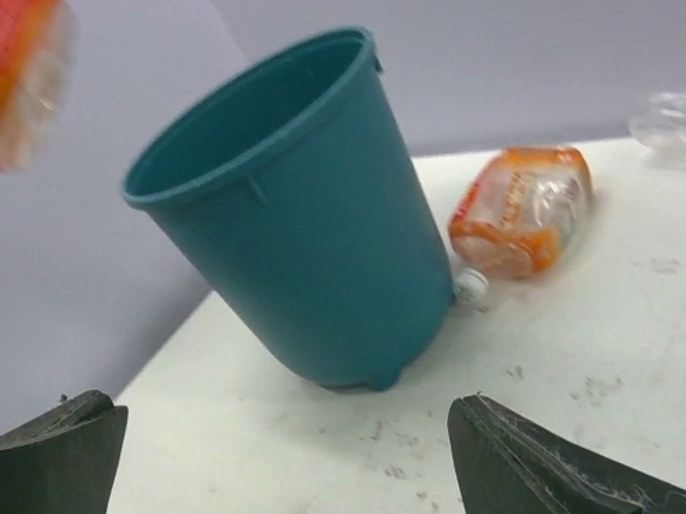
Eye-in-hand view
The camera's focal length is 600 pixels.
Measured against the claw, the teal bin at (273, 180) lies left.
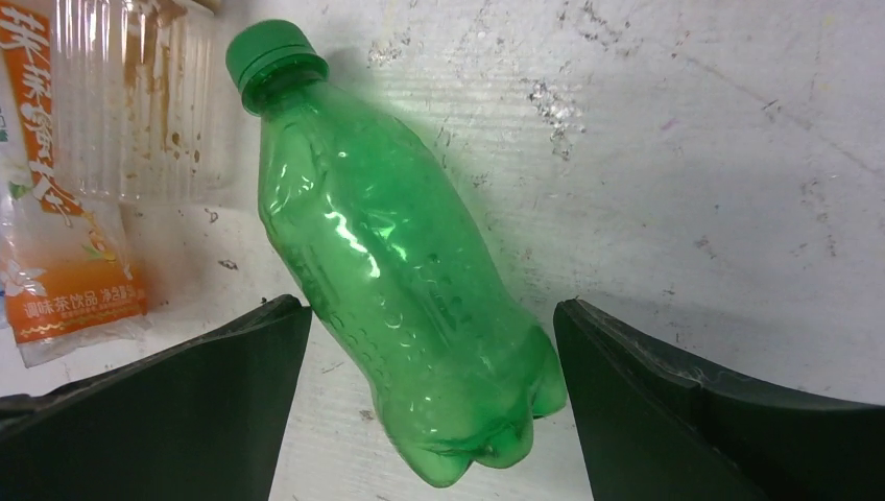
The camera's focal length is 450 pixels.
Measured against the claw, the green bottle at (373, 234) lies left.
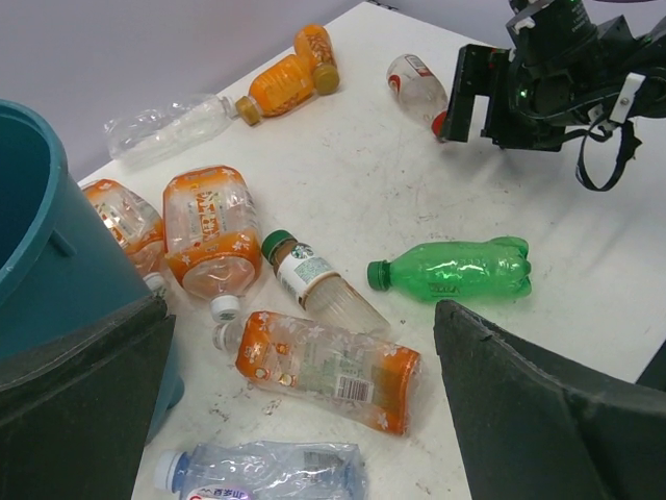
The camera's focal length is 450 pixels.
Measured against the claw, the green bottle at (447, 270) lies right.
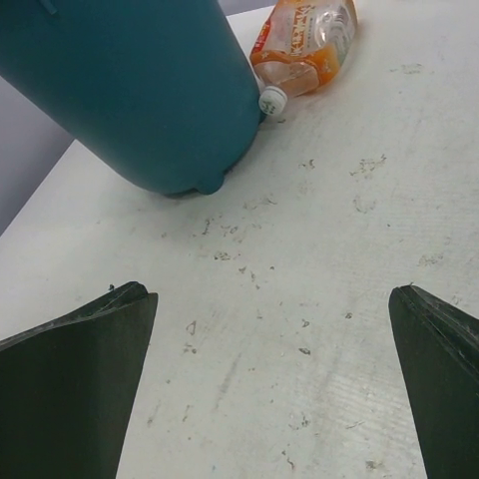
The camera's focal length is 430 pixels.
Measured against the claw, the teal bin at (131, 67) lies left.
